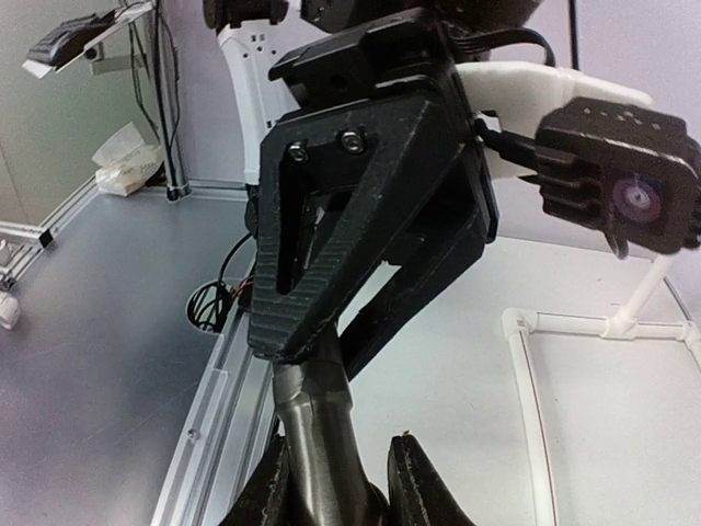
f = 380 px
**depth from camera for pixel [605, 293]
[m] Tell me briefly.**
Pixel [605, 293] sits 0.550 m from the camera.

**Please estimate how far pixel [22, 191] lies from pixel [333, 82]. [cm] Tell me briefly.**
Measured point to point, pixel [22, 191] and pixel [333, 82] are 172.6 cm apart.

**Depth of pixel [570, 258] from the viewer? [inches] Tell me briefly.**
Pixel [570, 258] sits 24.4 in from the camera.

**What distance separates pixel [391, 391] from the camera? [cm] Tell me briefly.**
The z-distance from the camera to pixel [391, 391] is 41.0 cm.

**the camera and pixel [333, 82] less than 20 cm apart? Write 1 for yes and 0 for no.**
1

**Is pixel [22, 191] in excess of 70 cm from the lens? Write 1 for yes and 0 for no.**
1

